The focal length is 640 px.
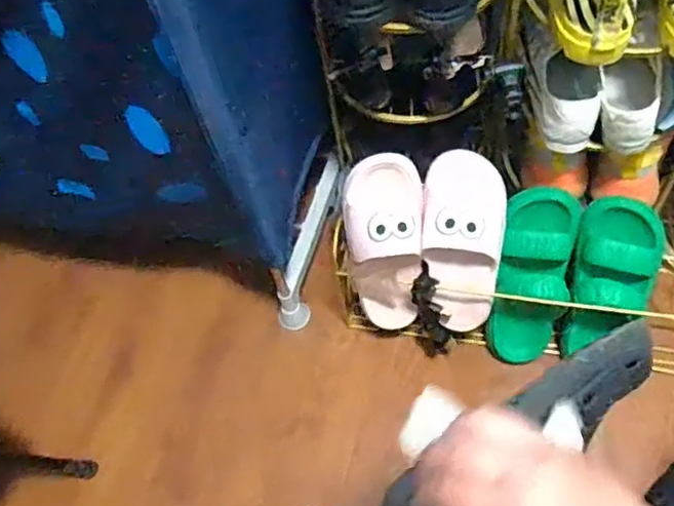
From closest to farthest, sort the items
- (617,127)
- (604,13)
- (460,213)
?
(604,13), (617,127), (460,213)

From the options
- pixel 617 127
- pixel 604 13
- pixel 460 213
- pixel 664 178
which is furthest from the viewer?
pixel 664 178

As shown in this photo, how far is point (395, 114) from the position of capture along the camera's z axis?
0.823 metres

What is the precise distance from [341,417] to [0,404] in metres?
0.492

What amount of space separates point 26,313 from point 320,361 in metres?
0.484

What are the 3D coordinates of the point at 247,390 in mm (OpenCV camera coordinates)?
(-136, 215, 1019)

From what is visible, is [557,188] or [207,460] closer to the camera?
[557,188]

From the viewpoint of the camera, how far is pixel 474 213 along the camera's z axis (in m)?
0.823

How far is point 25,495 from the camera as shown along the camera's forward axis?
914 mm

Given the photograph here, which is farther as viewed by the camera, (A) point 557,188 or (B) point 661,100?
(A) point 557,188

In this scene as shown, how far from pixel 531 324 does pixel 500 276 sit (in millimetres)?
91

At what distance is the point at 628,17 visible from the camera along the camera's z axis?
0.606 m

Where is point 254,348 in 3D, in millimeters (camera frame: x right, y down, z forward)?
(-128, 153, 1043)

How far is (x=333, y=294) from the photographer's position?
1033 millimetres

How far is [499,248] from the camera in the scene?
84.6 centimetres

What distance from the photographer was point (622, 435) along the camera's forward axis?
91.3 cm

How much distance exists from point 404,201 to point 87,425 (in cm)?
57.0

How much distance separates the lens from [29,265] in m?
1.136

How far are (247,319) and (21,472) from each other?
37.5 centimetres

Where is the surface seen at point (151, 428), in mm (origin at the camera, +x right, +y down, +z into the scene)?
(-274, 262, 988)

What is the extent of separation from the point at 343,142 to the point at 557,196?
35.3 centimetres

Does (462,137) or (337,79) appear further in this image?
(462,137)

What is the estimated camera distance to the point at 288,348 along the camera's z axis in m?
1.037
